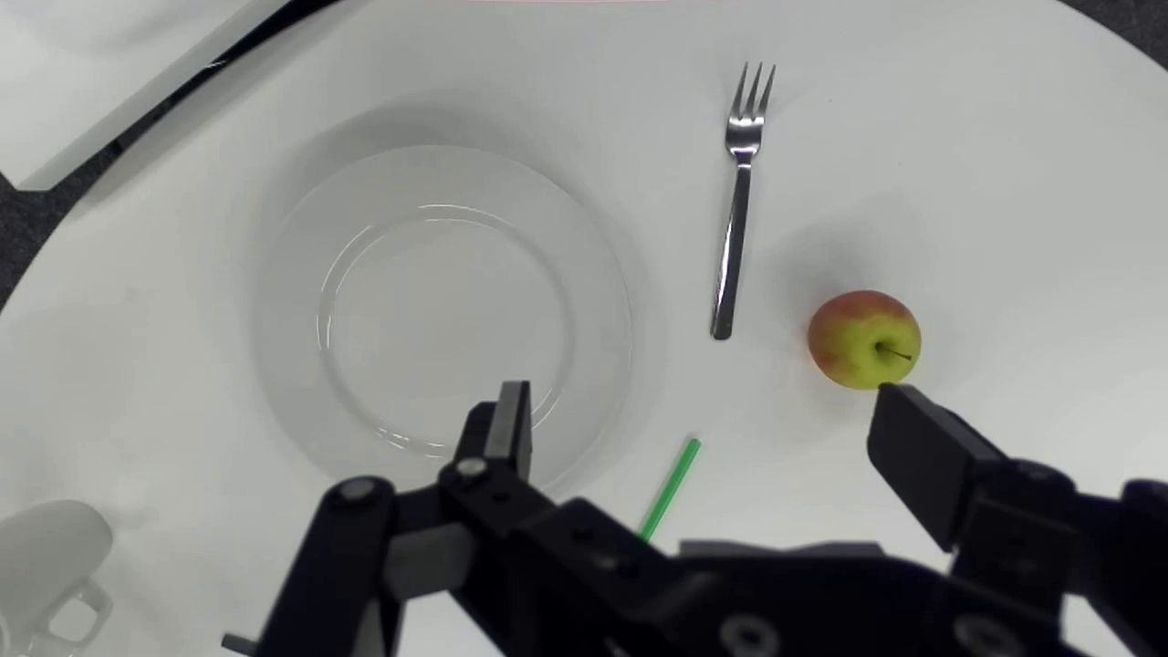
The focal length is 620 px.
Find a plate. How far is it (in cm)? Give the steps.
Location: (440, 286)
Edge pixels: (253, 322), (629, 312)
Size in pixels = sqrt((629 - 253)^2 + (322 - 312)^2) = 376 px
Actual size: about 25.2 cm
Distance = focal length * actual size / size in pixels = 620 * 25.2 / 376 = 41.6 cm
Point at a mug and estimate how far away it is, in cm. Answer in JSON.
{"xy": [55, 537], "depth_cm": 42.6}
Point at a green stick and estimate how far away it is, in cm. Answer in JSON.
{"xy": [654, 516], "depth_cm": 48.5}
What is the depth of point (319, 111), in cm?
41.8
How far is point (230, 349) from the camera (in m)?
0.44
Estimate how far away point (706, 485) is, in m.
0.48
